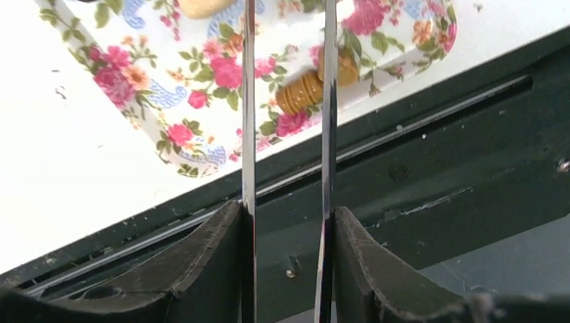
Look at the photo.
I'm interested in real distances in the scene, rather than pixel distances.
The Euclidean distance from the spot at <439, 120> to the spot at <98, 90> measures 24.3cm.
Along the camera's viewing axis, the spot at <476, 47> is 27.5cm out.
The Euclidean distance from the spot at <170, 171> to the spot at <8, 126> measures 11.6cm.
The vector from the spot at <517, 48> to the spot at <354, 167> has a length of 14.0cm.
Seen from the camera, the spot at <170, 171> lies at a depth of 32.7cm.
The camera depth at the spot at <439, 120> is 31.2cm.
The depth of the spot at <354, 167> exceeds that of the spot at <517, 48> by 5.0cm.
